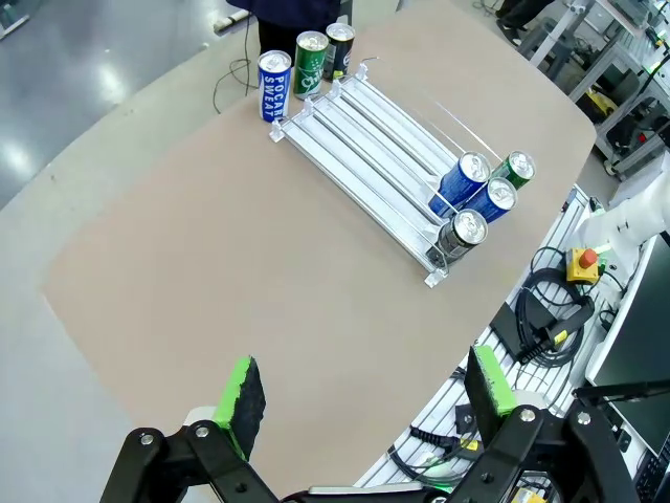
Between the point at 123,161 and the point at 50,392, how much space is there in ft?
3.446

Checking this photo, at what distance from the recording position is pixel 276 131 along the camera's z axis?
2.051 feet

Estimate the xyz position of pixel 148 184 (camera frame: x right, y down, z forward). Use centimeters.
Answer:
(-31.3, -11.9, 58.0)

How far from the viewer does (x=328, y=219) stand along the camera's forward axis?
609 millimetres

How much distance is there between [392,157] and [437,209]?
0.406ft

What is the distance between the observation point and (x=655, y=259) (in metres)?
0.822

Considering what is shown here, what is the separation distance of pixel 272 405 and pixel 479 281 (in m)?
0.394

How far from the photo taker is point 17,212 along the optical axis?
1.340 metres

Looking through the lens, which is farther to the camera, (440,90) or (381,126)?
(440,90)

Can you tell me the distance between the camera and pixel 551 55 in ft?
6.824

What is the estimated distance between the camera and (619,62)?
75.20 inches

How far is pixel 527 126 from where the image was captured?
755 mm

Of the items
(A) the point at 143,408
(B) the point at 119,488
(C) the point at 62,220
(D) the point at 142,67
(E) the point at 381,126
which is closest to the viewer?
(B) the point at 119,488

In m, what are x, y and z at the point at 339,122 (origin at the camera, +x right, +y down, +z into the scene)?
(0.010, -0.242, 0.662)

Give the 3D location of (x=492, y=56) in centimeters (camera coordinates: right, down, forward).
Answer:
(40.4, -50.8, 81.8)

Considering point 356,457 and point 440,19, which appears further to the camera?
point 440,19

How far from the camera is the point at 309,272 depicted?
57.9cm

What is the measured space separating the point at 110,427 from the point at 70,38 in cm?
222.3

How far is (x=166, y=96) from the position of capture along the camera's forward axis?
5.349 ft

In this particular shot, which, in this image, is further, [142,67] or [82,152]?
[142,67]

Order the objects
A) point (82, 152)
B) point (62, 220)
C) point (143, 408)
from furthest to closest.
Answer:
1. point (82, 152)
2. point (62, 220)
3. point (143, 408)

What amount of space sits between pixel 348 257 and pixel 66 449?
4.696 feet

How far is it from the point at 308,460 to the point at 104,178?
1.522m
